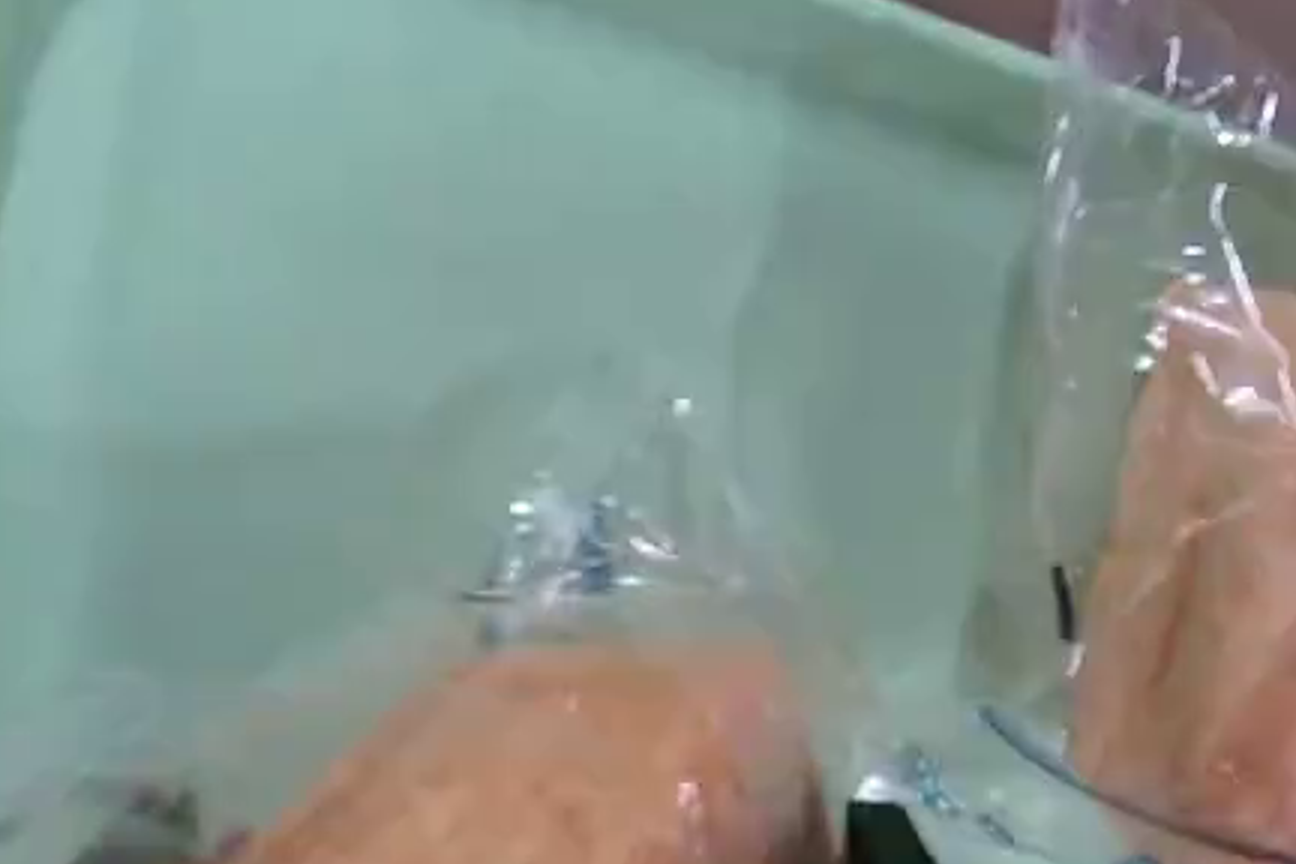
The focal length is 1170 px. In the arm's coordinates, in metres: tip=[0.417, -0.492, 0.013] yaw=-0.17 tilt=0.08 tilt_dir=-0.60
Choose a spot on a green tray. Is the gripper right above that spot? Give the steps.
Green tray: pixel (313, 115)
Spot straight below the gripper: (525, 816)
Error right in the image ≈ -0.026 m
Error up in the image ≈ 0.093 m
Image right, in the arm's axes = (cos(yaw), sin(yaw)) = (cos(-0.17), sin(-0.17)) = (0.986, -0.169)
Image up, in the arm's axes = (-sin(yaw), cos(yaw)) = (0.169, 0.986)
Move = error right × image right + error up × image up = -0.026 × (0.986, -0.169) + 0.093 × (0.169, 0.986) = (-0.010, 0.096) m
New position = tip + move = (0.417, -0.492) + (-0.010, 0.096) = (0.407, -0.396) m
Distance to move = √((-0.010)² + 0.096²) = 0.097 m
Lined up (within 0.02 m)? 0.097 ≥ 0.02, so no
